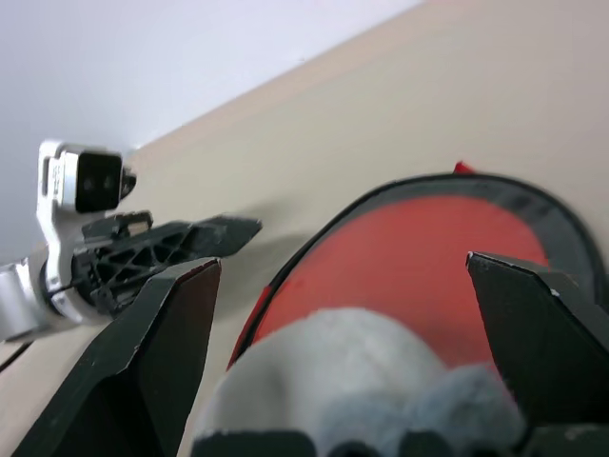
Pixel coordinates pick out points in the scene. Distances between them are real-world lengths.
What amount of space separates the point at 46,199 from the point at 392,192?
9.01 inches

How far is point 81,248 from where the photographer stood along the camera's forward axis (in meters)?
0.24

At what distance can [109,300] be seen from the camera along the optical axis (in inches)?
9.31

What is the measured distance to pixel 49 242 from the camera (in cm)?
24.2

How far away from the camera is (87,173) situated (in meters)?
0.24

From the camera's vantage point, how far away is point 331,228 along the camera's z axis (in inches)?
10.56

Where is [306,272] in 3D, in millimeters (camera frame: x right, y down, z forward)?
(5, 29, 246)

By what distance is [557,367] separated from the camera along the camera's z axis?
68 millimetres

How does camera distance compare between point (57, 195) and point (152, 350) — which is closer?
point (152, 350)

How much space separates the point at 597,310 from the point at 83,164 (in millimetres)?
264

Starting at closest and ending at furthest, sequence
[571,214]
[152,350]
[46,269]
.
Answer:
[152,350], [571,214], [46,269]

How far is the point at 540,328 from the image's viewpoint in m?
0.07

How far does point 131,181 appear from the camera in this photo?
0.29 m

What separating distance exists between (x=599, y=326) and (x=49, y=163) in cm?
28.1

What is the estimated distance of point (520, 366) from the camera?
0.08 metres

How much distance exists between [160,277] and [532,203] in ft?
0.63

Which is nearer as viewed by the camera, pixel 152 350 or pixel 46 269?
pixel 152 350

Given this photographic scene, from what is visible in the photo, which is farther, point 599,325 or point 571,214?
point 571,214

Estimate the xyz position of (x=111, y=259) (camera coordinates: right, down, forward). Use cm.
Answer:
(-11.7, 1.9, 23.3)

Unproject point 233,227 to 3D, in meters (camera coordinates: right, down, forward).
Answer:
(-0.040, -0.001, 0.229)

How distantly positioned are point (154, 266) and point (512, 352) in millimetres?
203

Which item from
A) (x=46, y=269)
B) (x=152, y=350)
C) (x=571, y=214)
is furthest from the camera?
(x=46, y=269)

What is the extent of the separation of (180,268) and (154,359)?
0.03 m
